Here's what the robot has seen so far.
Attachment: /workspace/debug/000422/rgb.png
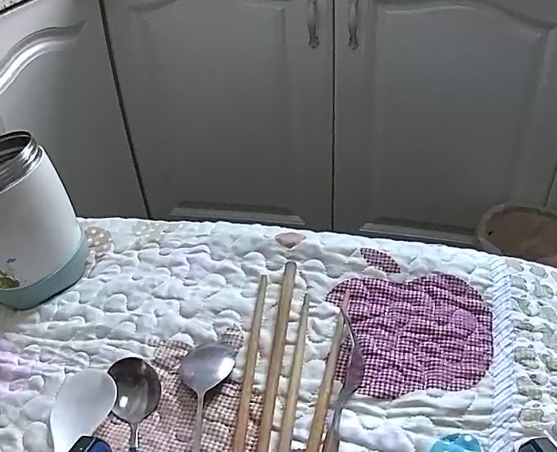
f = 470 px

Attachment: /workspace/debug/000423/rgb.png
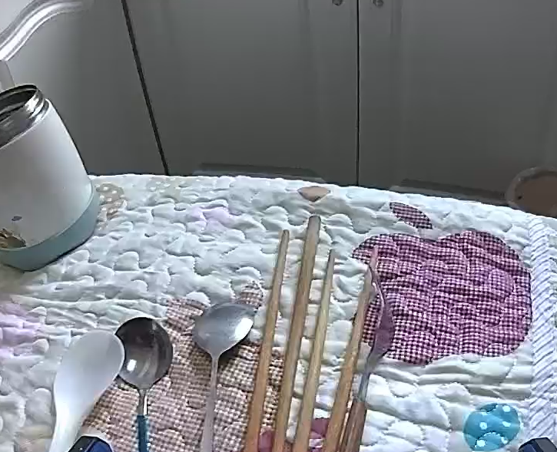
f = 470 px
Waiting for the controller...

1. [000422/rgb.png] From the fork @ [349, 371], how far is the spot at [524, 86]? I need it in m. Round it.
0.71 m
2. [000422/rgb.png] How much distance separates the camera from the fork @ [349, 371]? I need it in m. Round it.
0.30 m
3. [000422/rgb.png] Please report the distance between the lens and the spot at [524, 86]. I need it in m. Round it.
0.77 m
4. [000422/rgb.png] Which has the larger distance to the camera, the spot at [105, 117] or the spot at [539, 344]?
the spot at [105, 117]
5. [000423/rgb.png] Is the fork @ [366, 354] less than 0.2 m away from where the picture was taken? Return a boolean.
false
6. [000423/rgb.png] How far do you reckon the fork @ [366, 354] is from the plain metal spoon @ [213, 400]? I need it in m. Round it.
0.09 m
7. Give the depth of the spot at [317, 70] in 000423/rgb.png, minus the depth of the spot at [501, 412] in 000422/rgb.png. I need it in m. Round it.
0.61 m
